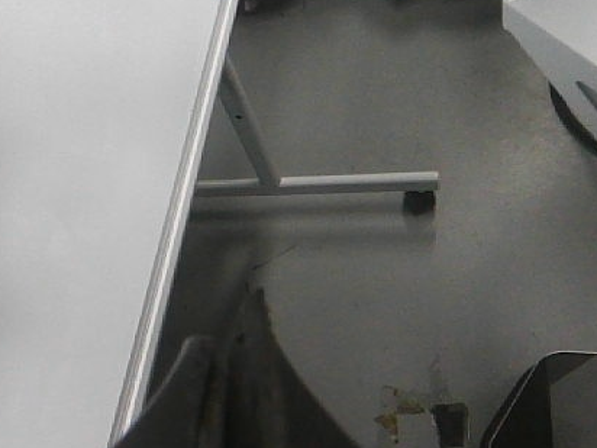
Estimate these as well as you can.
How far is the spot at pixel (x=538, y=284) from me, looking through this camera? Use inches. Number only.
47.4
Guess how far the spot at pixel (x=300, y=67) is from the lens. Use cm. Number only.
160.1
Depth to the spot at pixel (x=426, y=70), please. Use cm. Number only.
150.9
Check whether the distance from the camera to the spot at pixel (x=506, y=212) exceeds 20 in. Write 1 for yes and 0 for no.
1
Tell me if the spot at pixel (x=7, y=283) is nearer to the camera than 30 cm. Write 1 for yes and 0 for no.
0
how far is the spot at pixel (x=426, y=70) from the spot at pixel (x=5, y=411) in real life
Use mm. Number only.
1263
